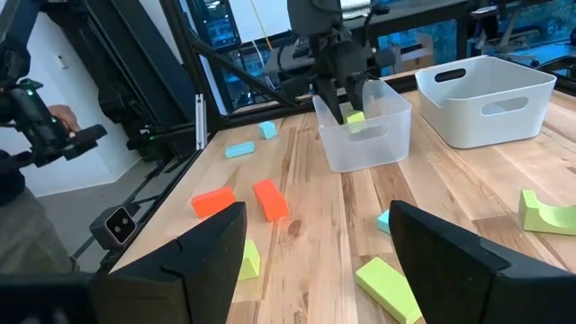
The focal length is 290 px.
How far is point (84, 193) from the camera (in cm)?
281.6
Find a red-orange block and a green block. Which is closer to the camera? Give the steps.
Red-orange block: at (211, 202), depth ≈ 44.0 cm
Green block: at (381, 280), depth ≈ 26.1 cm
Compare the depths: 26.1 < 44.0
Answer: green block
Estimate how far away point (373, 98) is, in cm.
58.2
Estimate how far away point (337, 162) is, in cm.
45.4
